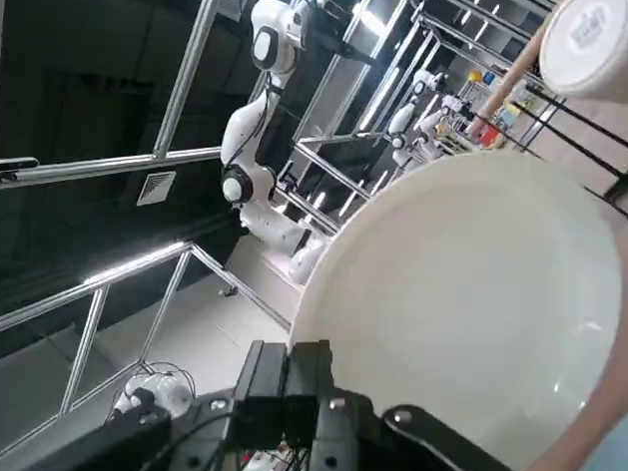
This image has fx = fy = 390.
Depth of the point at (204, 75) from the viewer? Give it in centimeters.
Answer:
The point at (204, 75) sits about 350.6 cm away.
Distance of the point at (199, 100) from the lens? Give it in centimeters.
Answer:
Depth: 387.1 cm.
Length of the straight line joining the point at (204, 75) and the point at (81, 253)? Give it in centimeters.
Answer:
They're about 213.8 cm apart.
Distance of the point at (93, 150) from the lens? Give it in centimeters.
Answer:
Its depth is about 329.9 cm.
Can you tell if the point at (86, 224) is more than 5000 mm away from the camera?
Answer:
no
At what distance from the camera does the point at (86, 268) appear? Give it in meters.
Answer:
It's 4.019 m away.
